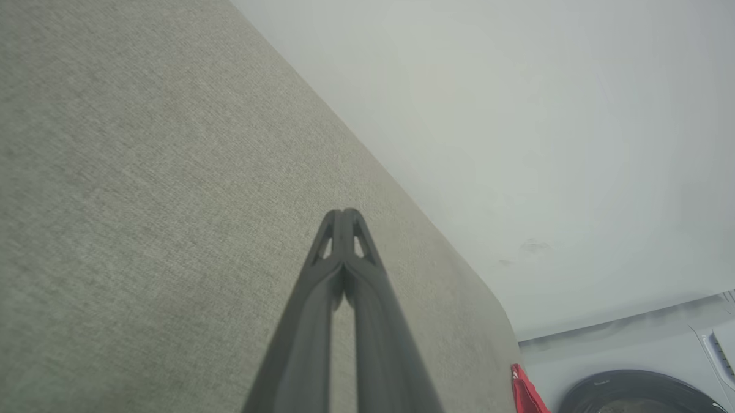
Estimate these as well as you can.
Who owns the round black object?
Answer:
can't tell from the photo
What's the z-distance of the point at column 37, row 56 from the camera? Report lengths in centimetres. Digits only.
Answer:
14.3
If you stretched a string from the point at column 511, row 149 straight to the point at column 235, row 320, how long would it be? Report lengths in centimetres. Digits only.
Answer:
64.8
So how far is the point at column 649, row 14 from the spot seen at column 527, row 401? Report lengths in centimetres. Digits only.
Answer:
66.2
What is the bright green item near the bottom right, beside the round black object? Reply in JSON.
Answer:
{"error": "no bright green item there; the item beside the round black object is red"}
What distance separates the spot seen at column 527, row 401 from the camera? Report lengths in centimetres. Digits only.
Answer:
46.4
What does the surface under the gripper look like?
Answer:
plain, greyish-beige, fine-textured
